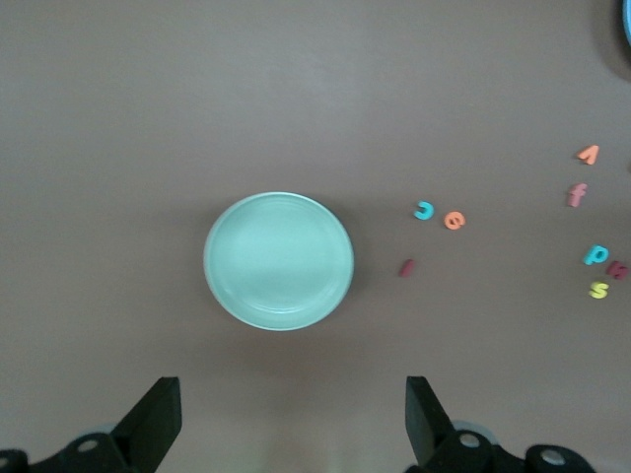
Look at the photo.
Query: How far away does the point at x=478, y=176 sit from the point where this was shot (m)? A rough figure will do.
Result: 0.52m
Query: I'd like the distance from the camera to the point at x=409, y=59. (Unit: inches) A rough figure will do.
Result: 19in
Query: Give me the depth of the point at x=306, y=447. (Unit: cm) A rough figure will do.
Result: 63cm
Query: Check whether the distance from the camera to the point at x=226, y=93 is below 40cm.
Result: no
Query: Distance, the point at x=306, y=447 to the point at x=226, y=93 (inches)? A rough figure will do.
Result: 22in
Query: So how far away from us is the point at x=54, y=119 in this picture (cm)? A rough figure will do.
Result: 48cm
